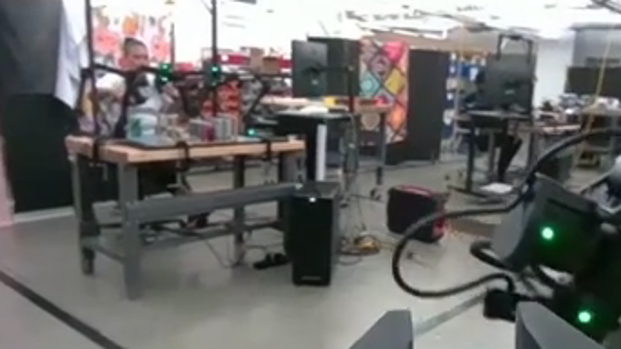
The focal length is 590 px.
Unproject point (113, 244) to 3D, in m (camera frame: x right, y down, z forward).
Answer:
(-1.206, 0.443, 3.828)

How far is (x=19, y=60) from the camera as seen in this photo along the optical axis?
15.046 feet

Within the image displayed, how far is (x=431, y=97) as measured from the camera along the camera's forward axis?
230.22 inches

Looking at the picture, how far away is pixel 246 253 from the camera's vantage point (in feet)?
14.047

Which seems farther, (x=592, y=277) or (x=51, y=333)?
(x=51, y=333)

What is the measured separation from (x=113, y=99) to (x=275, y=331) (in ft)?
5.749

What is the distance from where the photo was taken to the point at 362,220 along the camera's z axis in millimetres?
5086

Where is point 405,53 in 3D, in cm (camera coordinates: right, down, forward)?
(91.7, -113.9, 564.8)

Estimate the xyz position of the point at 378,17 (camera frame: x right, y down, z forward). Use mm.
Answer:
(670, -1495, 5770)

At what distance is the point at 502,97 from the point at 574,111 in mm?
705

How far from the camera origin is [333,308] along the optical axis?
3.450 meters

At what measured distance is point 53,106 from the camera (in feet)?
16.183

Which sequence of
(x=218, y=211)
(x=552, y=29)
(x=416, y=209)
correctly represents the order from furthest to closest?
1. (x=552, y=29)
2. (x=416, y=209)
3. (x=218, y=211)

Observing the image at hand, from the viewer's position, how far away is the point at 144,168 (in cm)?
383.7

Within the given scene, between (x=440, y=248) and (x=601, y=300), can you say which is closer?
(x=601, y=300)

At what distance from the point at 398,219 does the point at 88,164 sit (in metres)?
2.406

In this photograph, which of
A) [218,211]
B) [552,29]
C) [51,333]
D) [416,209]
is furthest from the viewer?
[552,29]

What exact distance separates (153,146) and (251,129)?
2.819ft

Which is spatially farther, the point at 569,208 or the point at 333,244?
the point at 333,244

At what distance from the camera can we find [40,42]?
462.0 centimetres

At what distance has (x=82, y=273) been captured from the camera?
3959 mm

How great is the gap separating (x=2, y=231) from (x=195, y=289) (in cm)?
201.0

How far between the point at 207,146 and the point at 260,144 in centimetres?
37.0
